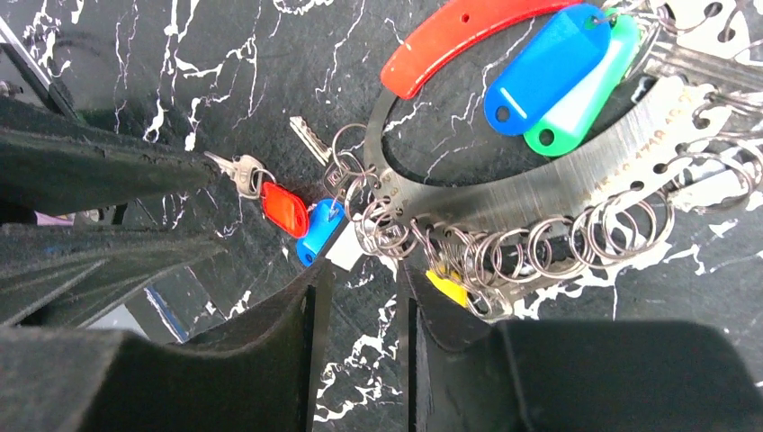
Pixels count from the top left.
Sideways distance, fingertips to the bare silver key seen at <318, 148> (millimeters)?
That's 23 millimeters left.

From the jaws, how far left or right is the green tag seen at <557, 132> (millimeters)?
Maybe 70 millimeters right.

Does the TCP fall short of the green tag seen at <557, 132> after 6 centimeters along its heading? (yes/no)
no

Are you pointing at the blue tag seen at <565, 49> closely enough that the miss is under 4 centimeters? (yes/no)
no

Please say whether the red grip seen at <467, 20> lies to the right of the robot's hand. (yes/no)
yes

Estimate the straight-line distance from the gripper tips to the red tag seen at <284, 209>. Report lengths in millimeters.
That's about 77 millimeters.

